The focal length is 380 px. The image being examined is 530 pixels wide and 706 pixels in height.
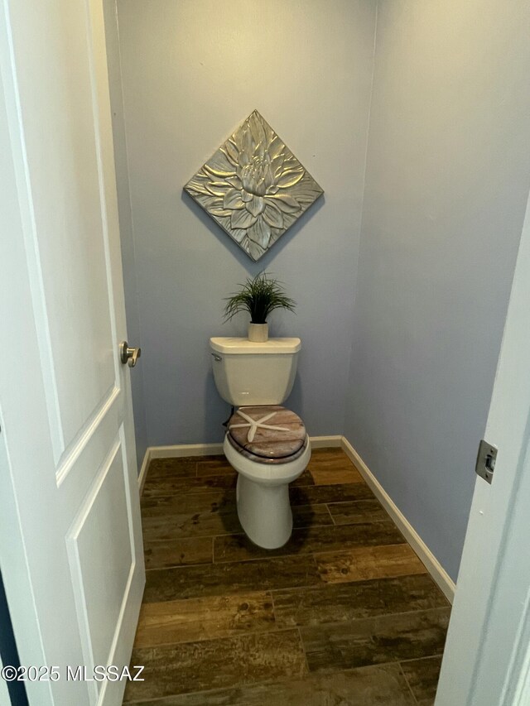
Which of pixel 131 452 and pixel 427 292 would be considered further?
pixel 427 292

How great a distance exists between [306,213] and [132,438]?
1.40 m

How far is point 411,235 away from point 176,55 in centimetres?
131

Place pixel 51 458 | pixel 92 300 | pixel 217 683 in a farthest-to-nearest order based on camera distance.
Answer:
pixel 217 683
pixel 92 300
pixel 51 458

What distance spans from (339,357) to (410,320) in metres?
0.68

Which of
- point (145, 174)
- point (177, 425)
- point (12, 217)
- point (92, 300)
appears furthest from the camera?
point (177, 425)

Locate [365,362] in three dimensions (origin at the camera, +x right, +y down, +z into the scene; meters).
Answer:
(0.54, 0.05, 2.01)

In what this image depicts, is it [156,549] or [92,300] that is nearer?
[92,300]

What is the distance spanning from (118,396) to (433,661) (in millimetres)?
1253

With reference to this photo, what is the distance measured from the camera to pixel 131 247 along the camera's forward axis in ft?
5.97

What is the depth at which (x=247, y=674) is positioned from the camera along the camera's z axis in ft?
3.65

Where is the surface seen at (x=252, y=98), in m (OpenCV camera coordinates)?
(-0.06, -1.20, 1.77)

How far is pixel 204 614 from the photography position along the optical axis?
1.29 m

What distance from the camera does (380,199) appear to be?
5.89ft

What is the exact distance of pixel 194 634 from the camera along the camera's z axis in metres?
1.23

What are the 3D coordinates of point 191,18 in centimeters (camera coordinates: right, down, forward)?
(-32, -146, 164)

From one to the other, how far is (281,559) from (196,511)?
0.48 meters

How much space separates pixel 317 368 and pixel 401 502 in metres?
0.83

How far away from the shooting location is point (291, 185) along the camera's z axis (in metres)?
1.89

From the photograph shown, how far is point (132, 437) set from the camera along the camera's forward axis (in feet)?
4.02

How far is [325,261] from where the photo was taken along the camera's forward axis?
204 centimetres

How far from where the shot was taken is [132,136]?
1.74 m

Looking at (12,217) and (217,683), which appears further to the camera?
(217,683)
